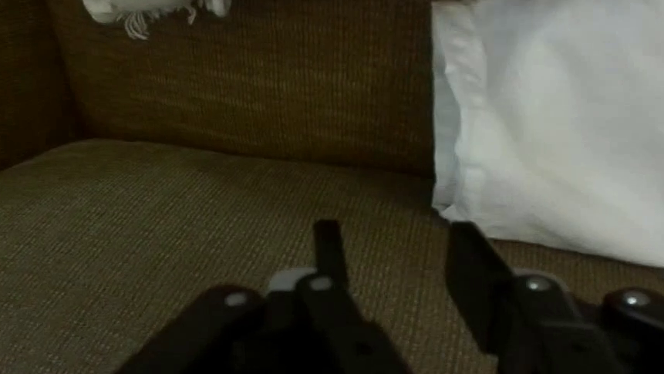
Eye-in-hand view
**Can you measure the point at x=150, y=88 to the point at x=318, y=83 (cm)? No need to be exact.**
about 16 cm

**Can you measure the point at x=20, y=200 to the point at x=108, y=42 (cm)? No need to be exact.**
about 16 cm

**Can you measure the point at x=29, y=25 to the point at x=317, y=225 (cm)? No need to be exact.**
about 46 cm

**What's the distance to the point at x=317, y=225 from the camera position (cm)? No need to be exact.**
about 16 cm

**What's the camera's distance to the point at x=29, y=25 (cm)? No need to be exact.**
about 50 cm

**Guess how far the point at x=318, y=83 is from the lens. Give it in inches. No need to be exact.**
about 16 in

